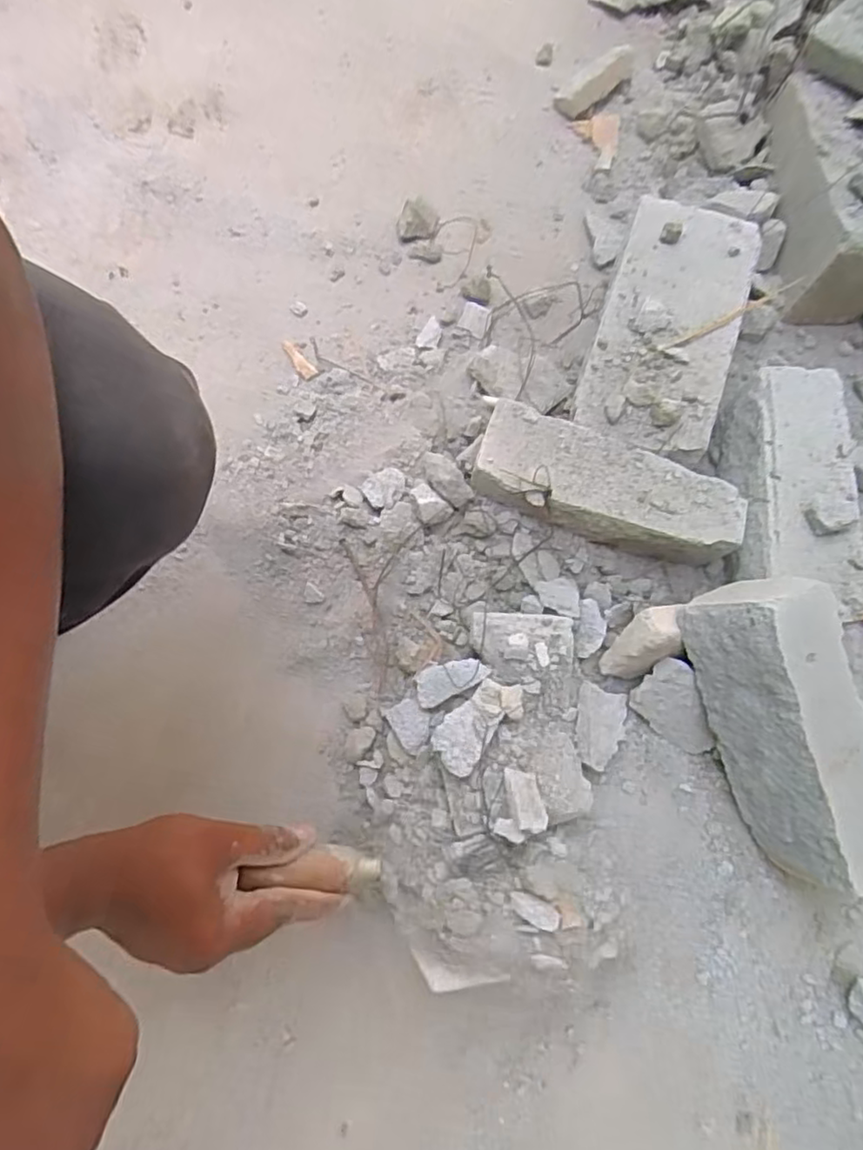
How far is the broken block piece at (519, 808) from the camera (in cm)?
42.4
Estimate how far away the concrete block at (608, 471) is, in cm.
49.6
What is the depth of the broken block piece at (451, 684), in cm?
47.1
